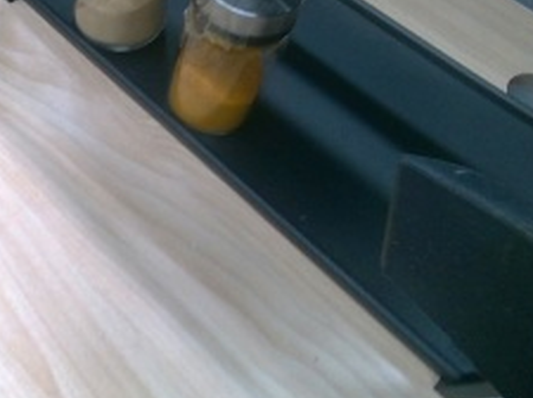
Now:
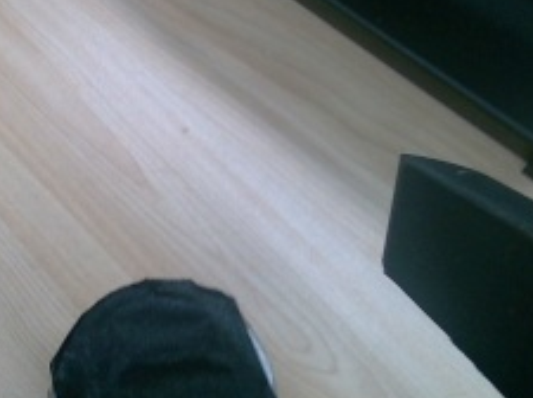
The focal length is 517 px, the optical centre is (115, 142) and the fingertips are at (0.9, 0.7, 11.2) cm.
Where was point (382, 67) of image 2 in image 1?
[305, 263]
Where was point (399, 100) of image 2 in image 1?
[318, 302]
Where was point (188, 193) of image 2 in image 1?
out of view
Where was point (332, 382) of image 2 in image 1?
out of view
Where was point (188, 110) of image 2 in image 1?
[107, 310]
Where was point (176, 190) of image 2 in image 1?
out of view
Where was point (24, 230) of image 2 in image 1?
out of view
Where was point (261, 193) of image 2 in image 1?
out of view
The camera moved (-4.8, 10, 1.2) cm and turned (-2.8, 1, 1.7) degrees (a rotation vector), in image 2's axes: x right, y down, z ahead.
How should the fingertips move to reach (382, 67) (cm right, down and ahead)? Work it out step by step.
Match in image 1: (305, 263)
Lens distortion: small
Without the rotation = (305, 263) rotated by (2.8, -1, -1.7) degrees = (296, 231)
Shift in y = 231 - 67 = 164 px
Pixels from centre = 231 - 142 = 89 px
Depth = (focal length * move down - pixels from centre * move ahead) / shift = (517 * 10 - 89 * 1.2) / 164 = (5170 - 106.8) / 164 = 5063.2 / 164 = 30.9 cm
Right of the camera = (x - centre x) * depth / focal length = (382 - 115) * 30.9 / 517 = 16.0 cm
Down from the camera = (y - centre y) * depth / focal length = (67 - 142) * 30.9 / 517 = -4.5 cm
From the fingertips = (right, down, depth) - fingertips = (16.0, -4.5, 30.9) - (0.9, 0.7, 11.2) = (15.1, -5.2, 19.7) cm
Would closing now pinch that exact spot? no
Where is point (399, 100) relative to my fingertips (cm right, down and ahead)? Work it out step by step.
Match in image 1: (318, 302)
Lens distortion: small
Without the rotation = (318, 302) rotated by (2.8, -1, -1.7) degrees = (309, 268)
Shift in y = 268 - 100 = 168 px
Pixels from centre = 268 - 142 = 126 px
Depth = (focal length * move down - pixels from centre * move ahead) / shift = (517 * 10 - 126 * 1.2) / 168 = (5170 - 151.2) / 168 = 5018.8 / 168 = 29.9 cm
Right of the camera = (x - centre x) * depth / focal length = (399 - 115) * 29.9 / 517 = 16.4 cm
Down from the camera = (y - centre y) * depth / focal length = (100 - 142) * 29.9 / 517 = -2.4 cm
From the fingertips = (right, down, depth) - fingertips = (16.4, -2.4, 29.9) - (0.9, 0.7, 11.2) = (15.5, -3.1, 18.7) cm
Would closing now pinch that exact spot? no
